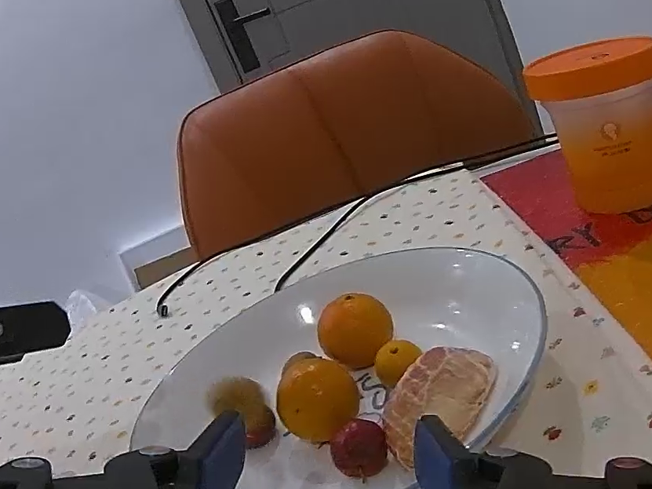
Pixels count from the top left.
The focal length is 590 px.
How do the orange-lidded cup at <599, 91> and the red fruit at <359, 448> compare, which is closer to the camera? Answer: the red fruit
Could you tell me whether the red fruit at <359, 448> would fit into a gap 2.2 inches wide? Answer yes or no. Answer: yes
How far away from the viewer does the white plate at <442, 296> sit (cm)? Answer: around 31.6 centimetres
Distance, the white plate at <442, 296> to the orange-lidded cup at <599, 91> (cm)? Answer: around 16.7 centimetres
